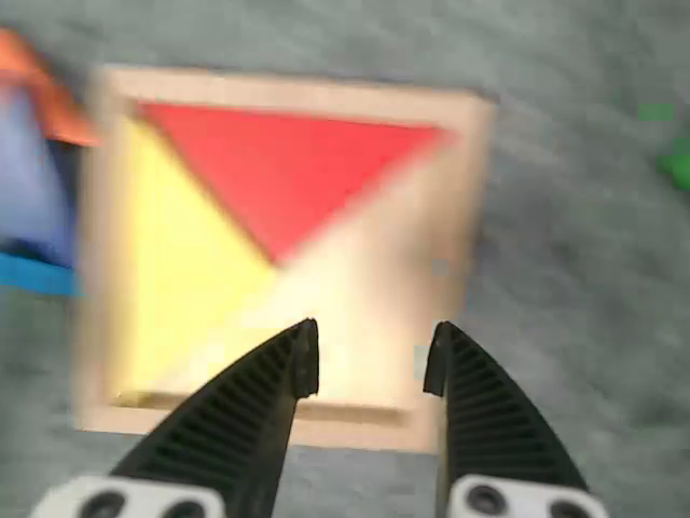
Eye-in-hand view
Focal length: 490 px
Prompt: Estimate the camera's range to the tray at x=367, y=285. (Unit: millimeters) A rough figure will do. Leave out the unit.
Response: 170

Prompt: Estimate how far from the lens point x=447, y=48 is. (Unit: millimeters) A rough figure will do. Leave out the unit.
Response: 160

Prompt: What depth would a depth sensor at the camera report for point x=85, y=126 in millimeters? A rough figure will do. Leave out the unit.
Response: 162

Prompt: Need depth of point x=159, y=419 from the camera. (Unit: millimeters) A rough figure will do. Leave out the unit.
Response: 169

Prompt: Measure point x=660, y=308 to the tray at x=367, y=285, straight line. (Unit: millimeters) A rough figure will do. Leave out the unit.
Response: 103

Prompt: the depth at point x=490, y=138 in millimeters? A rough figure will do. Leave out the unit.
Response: 164

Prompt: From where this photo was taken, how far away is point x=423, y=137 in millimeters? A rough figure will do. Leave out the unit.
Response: 156

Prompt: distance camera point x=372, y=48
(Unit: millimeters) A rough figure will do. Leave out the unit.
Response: 160

